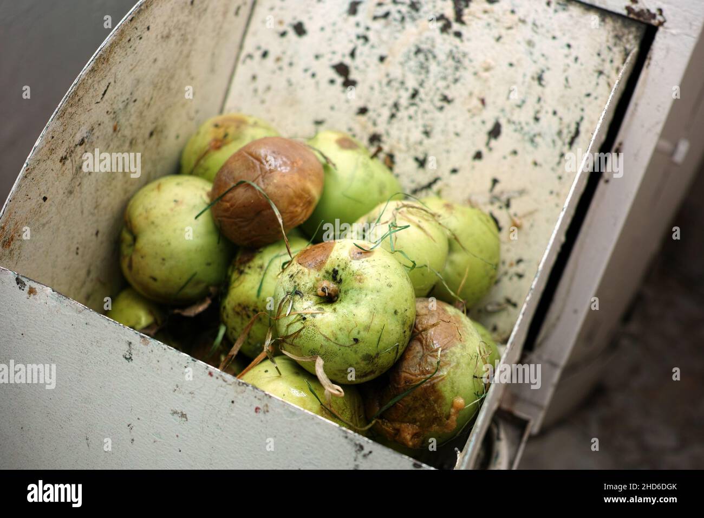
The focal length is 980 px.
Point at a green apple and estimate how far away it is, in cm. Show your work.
Pixel: (438, 380)
Opposite edges: (398, 442), (466, 316)
Span in pixels = sqrt((466 - 398)^2 + (442 - 316)^2) = 143 px
True span: about 7.8 cm
Depth = focal length * true span / span in pixels = 980 * 7.8 / 143 = 53.5 cm
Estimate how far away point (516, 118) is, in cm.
65.2
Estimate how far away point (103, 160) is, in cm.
60.5
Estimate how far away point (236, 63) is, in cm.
71.9
